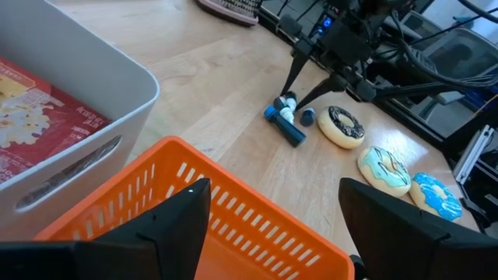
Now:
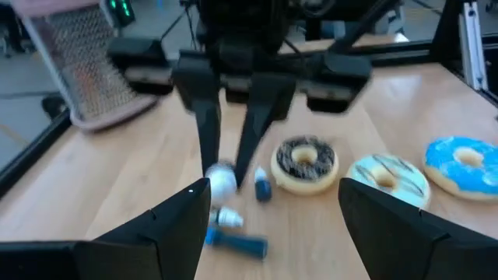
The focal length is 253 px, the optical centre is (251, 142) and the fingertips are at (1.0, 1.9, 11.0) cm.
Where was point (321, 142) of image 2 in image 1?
[359, 123]
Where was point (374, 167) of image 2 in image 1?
[385, 156]
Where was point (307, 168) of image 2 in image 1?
[346, 126]
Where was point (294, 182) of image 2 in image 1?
[333, 127]
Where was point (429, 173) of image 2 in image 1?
[411, 185]
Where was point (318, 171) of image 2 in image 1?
[352, 132]
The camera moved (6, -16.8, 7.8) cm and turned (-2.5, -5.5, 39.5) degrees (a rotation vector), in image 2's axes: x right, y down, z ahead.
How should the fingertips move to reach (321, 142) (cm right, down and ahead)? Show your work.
In image 1: (359, 123)
Lens distortion: small
Without the rotation = (359, 123) rotated by (2.5, 5.5, -39.5) degrees = (345, 35)
Parallax in y = 35 − 142 = -107 px
Pixels from centre = 35 − 142 = -107 px
Depth = (focal length × move down − pixels from centre × move ahead) / parallax = (253 × (-16.8) − (-107) × 7.8) / (-107) = (-4250.4 − (-834.6)) / (-107) = -3415.8 / (-107) = 31.9 cm
Right of the camera = (x − centre x) × depth / focal length = (321 − 251) × 31.9 / 253 = 8.8 cm
Down from the camera = (y − centre y) × depth / focal length = (142 − 142) × 31.9 / 253 = 0.0 cm
From the fingertips = (right, down, depth) − fingertips = (8.8, 0.0, 31.9) − (1.0, 1.9, 11.0) = (7.8, -1.9, 20.9) cm
Between the fingers? no
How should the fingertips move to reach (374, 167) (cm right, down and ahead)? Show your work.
In image 1: (385, 156)
Lens distortion: small
Without the rotation = (385, 156) rotated by (2.5, 5.5, -39.5) degrees = (390, 44)
Parallax in y = 44 − 167 = -123 px
Pixels from centre = 44 − 142 = -98 px
Depth = (focal length × move down − pixels from centre × move ahead) / parallax = (253 × (-16.8) − (-98) × 7.8) / (-123) = (-4250.4 − (-764.4)) / (-123) = -3486 / (-123) = 28.3 cm
Right of the camera ≈ 14.0 cm
Down from the camera ≈ 2.8 cm
From the fingertips = (right, down, depth) − fingertips = (14.0, 2.8, 28.3) − (1.0, 1.9, 11.0) = (13.0, 0.9, 17.3) cm
Between the fingers? no
